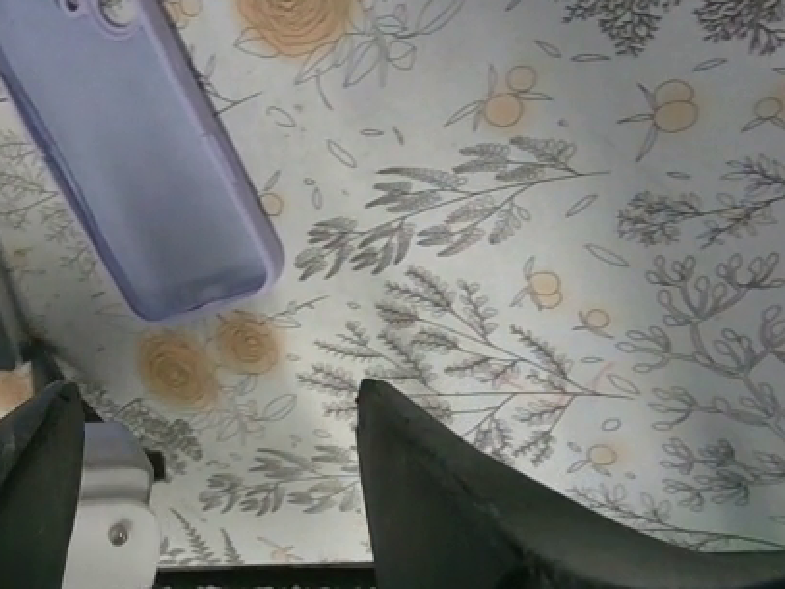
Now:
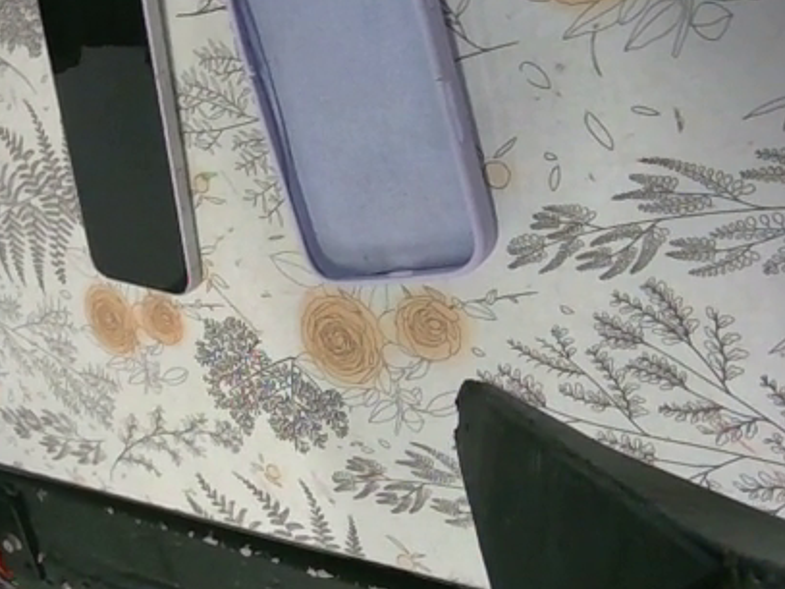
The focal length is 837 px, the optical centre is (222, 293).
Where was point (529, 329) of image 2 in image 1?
[329, 328]
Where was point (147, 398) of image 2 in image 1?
hidden
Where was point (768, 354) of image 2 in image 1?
[510, 307]
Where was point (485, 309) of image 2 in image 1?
[289, 319]
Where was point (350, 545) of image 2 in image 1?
[229, 556]
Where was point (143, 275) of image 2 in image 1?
out of view
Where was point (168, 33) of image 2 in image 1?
out of view
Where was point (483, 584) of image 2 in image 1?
[352, 558]
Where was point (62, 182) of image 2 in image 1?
out of view
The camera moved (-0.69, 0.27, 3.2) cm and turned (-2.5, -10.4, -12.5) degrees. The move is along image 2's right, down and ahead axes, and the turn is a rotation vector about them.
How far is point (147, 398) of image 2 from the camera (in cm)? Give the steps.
Match in image 1: hidden, so can't triangulate
Depth ≈ 44.1 cm
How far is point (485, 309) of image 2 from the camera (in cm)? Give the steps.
Match in image 1: (289, 319)
Lens distortion: small
Without the rotation = (289, 319) rotated by (2.5, 10.4, 12.5) degrees = (441, 314)
Parallax in x = 441 − 485 = -44 px
Pixels from centre = 441 − 222 = 219 px
Depth = (focal length × move right − pixels from centre × move ahead) ÷ parallax = (837 × (-0.69) − 219 × 3.2) ÷ (-44) = (-577.53 − 700.8) ÷ (-44) = -1278.33 ÷ (-44) = 29.1 cm
